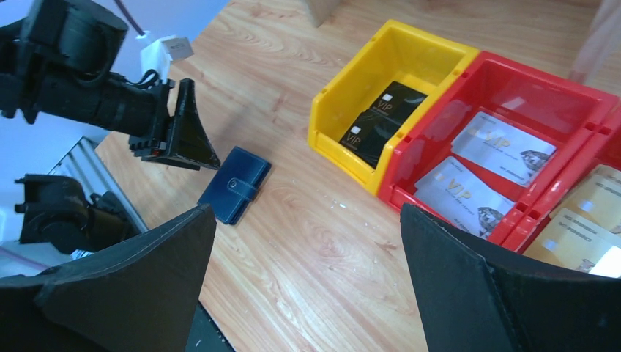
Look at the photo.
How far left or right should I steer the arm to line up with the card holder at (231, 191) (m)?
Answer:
Left: 0.100 meters.
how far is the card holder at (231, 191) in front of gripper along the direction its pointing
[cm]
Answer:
18.1 centimeters.
